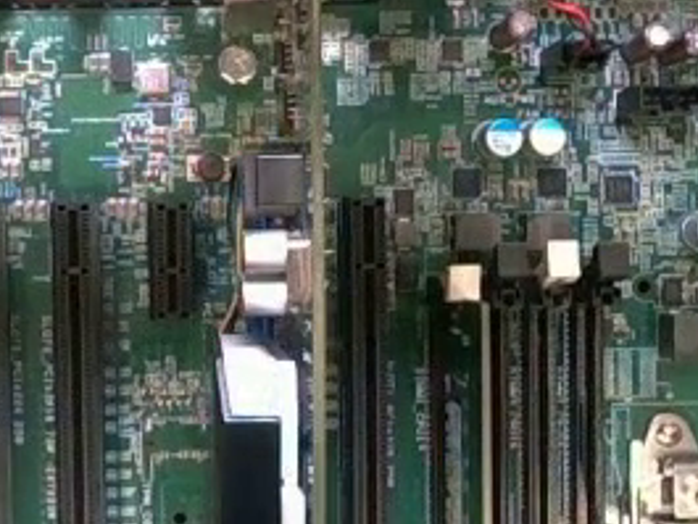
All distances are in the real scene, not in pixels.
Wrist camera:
From the spot at (586, 27) to the spot at (383, 359) it is 7.8 cm.
Relative to the camera, the spot at (586, 27) sits at a depth of 21.3 cm.
The spot at (370, 417) lies at a distance from the spot at (32, 417) of about 7.2 cm.
The camera is separated from the spot at (22, 272) by 21.6 cm.
The camera sees the spot at (241, 64) at a depth of 22.1 cm.
From the lens, the spot at (383, 359) is about 22.5 cm away.
